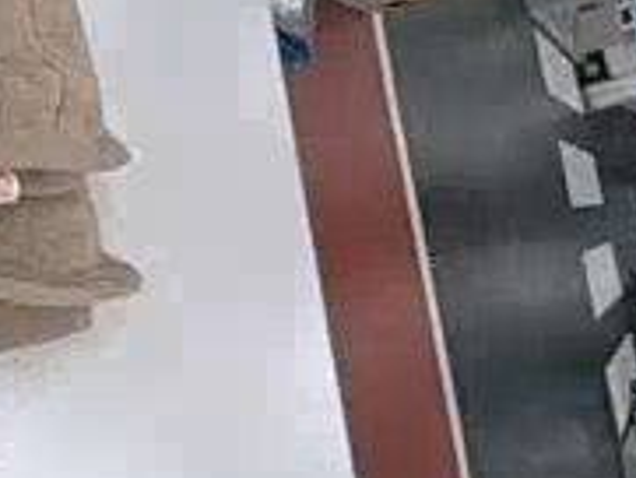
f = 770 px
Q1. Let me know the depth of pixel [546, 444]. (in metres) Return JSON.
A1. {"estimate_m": 4.087}

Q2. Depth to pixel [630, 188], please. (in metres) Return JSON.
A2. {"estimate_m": 10.229}

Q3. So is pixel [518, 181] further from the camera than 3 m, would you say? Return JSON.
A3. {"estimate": true}

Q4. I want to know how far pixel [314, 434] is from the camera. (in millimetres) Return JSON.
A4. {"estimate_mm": 406}

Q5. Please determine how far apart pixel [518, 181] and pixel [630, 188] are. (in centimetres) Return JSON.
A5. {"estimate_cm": 618.5}

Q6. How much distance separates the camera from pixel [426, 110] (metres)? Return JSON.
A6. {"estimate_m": 3.432}

